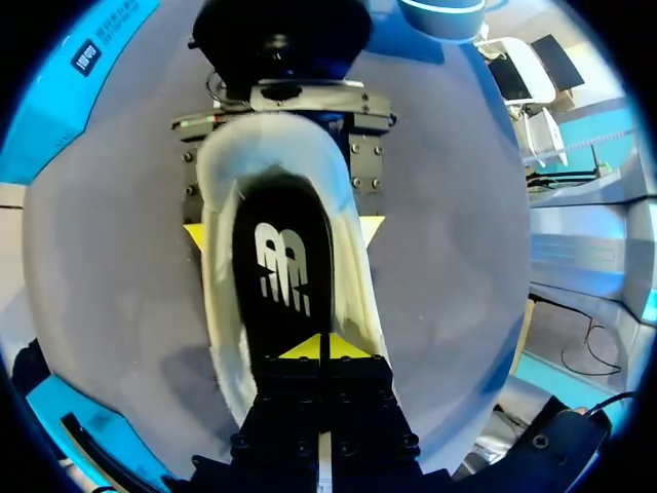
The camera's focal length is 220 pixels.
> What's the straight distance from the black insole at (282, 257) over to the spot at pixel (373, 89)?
18.5 cm
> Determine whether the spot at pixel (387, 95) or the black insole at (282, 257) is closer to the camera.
the black insole at (282, 257)
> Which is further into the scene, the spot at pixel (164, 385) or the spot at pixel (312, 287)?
the spot at pixel (164, 385)
